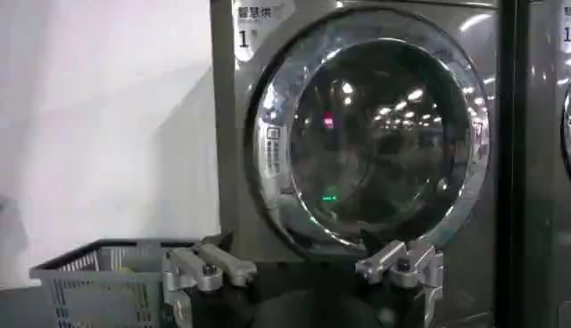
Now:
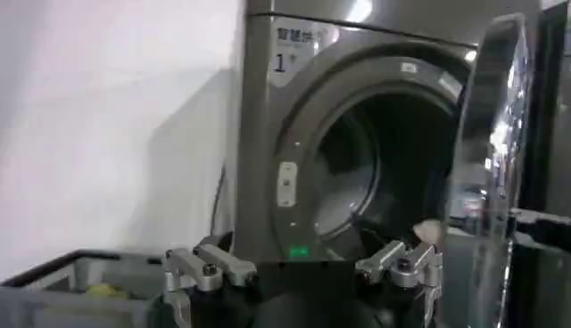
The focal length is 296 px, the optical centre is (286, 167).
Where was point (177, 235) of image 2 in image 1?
[189, 222]
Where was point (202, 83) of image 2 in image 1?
[198, 77]
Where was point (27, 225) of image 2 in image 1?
[55, 221]
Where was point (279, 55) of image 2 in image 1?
[242, 32]
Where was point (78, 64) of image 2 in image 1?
[84, 71]
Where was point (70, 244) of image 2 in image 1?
[93, 234]
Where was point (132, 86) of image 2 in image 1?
[134, 87]
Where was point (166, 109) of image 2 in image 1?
[167, 104]
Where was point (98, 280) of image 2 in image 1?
[119, 263]
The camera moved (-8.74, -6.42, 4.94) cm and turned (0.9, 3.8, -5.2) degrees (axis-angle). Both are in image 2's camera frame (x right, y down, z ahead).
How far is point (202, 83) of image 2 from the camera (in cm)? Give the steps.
Match in image 1: (198, 77)
Lens distortion: small
With the camera's turn undone = (198, 77) rotated by (-0.9, -3.8, 5.2) degrees = (185, 72)
Shift in x = 185 - 202 = -17 px
Pixels from centre = 185 - 286 = -101 px
Depth = (focal length * move right - pixels from centre * move ahead) / shift = (296 * (-8.74) - (-101) * 4.94) / (-17) = (-2587.04 - (-498.94)) / (-17) = -2088.1 / (-17) = 122.8 cm
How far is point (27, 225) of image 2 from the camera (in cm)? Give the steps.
Match in image 1: (55, 221)
Lens distortion: small
With the camera's turn undone = (55, 221) rotated by (-0.9, -3.8, 5.2) degrees = (16, 206)
Shift in y = 206 - 225 = -19 px
Pixels from centre = 206 - 167 = 39 px
Depth = (focal length * move down - pixels from centre * move ahead) / shift = (296 * (-6.42) - 39 * 4.94) / (-19) = (-1900.32 - 192.66) / (-19) = -2092.98 / (-19) = 110.2 cm
